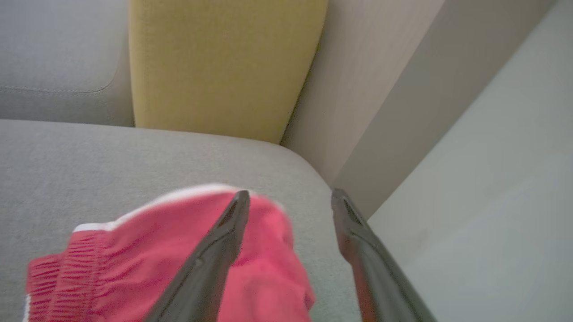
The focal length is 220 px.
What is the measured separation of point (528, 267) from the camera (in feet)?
1.240

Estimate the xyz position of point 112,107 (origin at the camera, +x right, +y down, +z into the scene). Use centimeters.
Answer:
(-33.7, -13.8, 41.5)

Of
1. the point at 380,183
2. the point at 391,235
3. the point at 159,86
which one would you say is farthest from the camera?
the point at 391,235

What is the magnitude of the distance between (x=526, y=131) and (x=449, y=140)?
0.414 feet

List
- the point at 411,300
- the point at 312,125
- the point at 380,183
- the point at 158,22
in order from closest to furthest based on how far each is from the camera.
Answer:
the point at 411,300 < the point at 158,22 < the point at 312,125 < the point at 380,183

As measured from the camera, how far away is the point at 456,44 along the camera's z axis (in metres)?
0.316

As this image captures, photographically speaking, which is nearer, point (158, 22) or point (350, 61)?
point (158, 22)

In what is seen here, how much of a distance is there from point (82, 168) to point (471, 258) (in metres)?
0.662

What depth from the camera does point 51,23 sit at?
43.3 centimetres

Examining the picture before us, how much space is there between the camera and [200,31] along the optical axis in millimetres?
318

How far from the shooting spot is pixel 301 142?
0.486 meters

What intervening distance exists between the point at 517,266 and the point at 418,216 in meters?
0.197

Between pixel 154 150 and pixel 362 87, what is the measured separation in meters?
0.324

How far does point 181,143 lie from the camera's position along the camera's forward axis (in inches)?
12.26

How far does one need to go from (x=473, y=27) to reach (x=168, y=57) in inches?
17.73

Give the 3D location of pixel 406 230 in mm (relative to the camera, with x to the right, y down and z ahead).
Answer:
(308, 134, 567)

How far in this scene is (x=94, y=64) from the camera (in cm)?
42.7

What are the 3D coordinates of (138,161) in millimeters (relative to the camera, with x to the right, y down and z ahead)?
(-171, -20, 250)

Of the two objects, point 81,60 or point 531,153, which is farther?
point 81,60

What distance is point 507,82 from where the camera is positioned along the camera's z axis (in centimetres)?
39.7

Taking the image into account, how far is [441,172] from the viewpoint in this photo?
499 millimetres

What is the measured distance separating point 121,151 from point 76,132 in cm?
6.3

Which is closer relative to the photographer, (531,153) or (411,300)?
(411,300)
